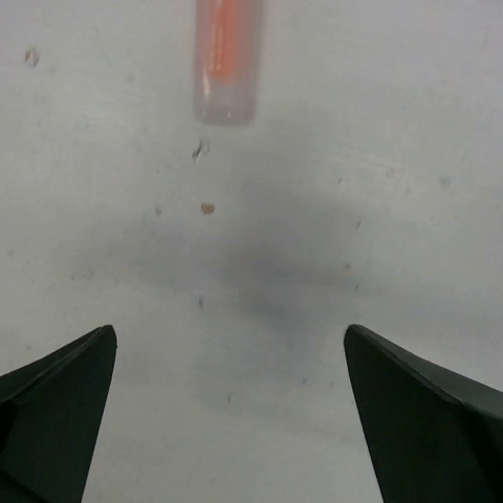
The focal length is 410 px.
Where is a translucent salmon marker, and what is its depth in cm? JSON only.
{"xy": [227, 23], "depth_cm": 17.7}
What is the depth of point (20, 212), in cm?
20.6
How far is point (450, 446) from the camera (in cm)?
7.8
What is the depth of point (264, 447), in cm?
21.9
